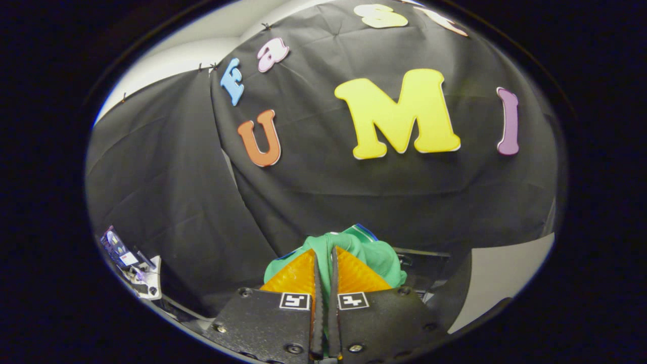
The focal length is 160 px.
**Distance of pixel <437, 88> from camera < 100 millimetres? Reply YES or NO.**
NO

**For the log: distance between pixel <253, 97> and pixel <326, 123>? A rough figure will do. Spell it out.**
four hundred seventy-four millimetres

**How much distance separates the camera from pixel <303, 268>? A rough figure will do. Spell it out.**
one hundred millimetres

